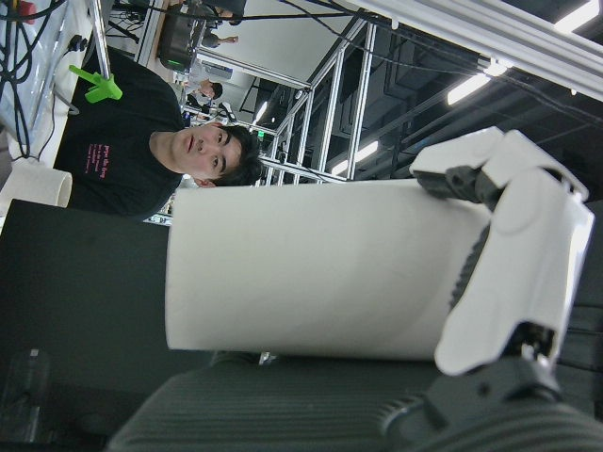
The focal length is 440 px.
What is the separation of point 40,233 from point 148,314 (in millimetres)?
164

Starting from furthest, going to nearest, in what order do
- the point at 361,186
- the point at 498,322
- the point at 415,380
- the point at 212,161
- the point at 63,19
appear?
the point at 212,161, the point at 63,19, the point at 361,186, the point at 415,380, the point at 498,322

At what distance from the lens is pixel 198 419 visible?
0.078m

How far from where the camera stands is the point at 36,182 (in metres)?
0.740

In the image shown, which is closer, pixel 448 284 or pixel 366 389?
pixel 366 389

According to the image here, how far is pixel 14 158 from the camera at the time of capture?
774 mm

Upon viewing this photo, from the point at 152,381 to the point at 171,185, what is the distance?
865mm

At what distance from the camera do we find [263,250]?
0.115 m

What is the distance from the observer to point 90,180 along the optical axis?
1180 mm

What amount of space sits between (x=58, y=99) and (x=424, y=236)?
3.408ft

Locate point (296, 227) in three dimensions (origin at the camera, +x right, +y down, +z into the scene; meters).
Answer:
(-0.002, 0.000, 0.117)

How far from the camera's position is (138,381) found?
53.6 cm

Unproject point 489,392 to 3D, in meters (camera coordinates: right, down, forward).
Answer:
(0.030, 0.027, 0.071)

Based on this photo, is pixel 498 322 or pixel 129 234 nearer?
pixel 498 322

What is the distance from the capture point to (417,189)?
124 mm

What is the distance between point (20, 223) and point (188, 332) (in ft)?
1.701

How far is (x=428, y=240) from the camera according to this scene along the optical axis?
0.116 metres

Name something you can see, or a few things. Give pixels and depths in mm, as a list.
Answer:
- person (142, 155): 1237 mm
- cup walls (311, 273): 112 mm
